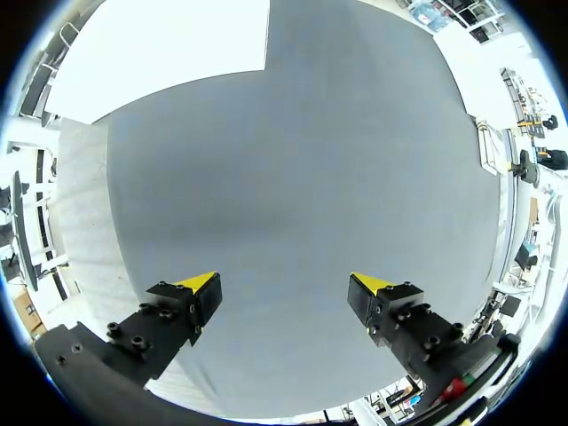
Pick the farther one: the point at (169, 184) or the point at (340, 306).
Answer: point at (340, 306)
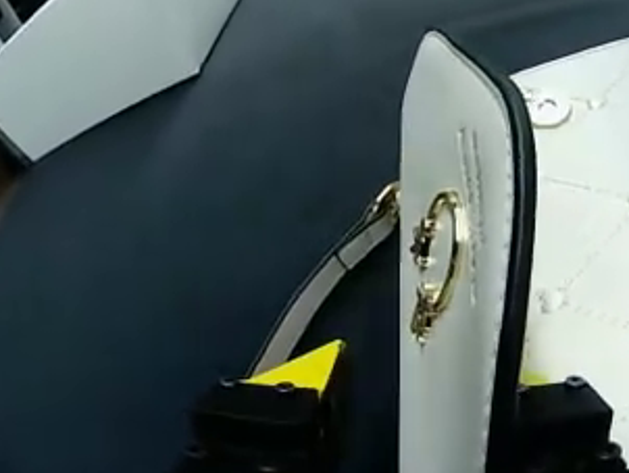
Pick the farther one: the point at (509, 432) or the point at (244, 69).
Answer: point at (244, 69)
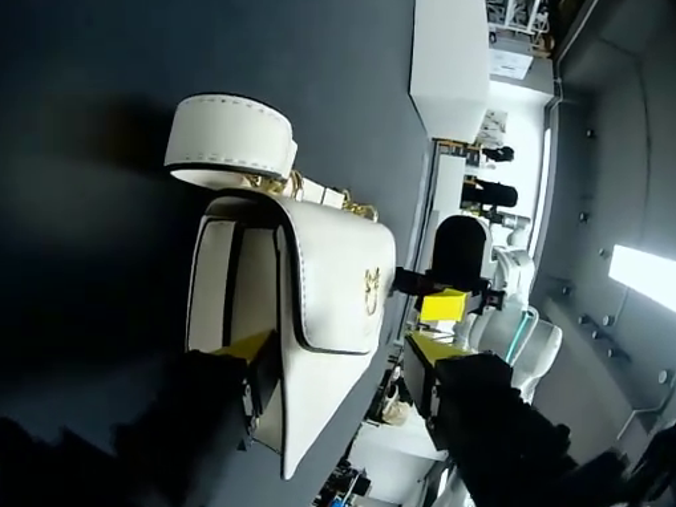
Pick the farther one: the point at (555, 174) or the point at (498, 31).
Answer: point at (555, 174)
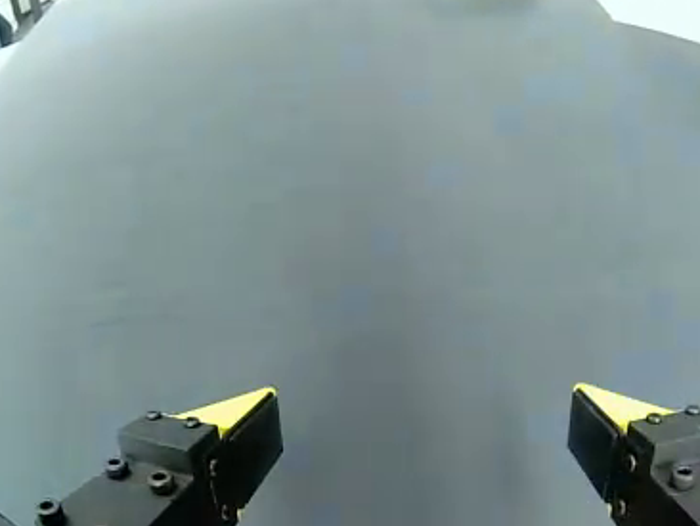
Pick the farther one: the point at (626, 35) or the point at (622, 350).
Answer: point at (626, 35)
